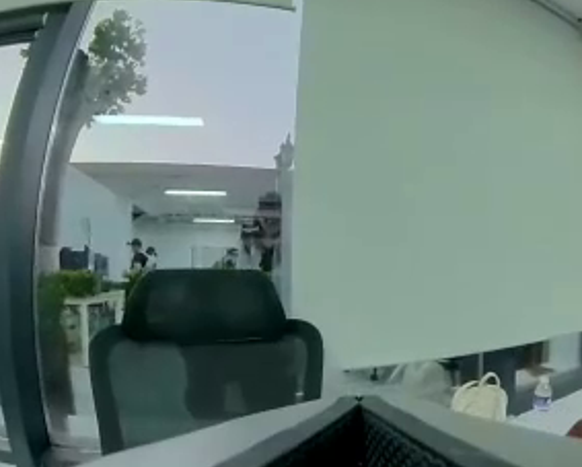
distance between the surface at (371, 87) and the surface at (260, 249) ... 63.4 centimeters
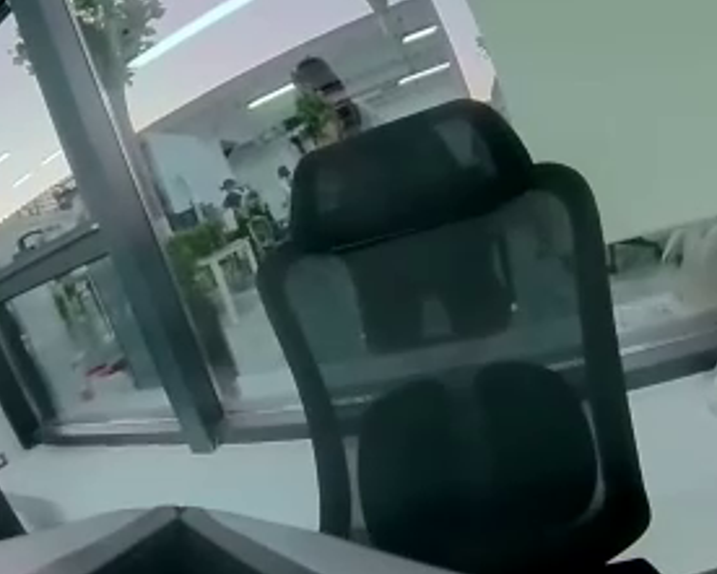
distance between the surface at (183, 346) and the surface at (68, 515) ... 60.0 centimeters
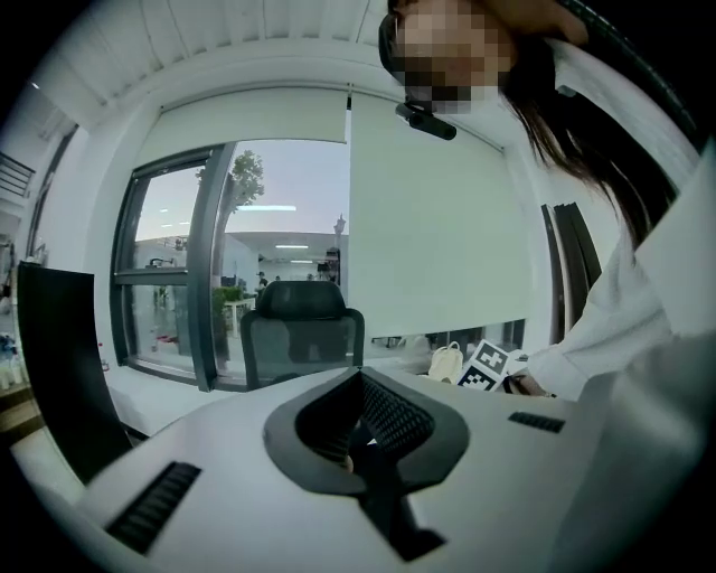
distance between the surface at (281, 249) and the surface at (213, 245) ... 45.0 centimeters
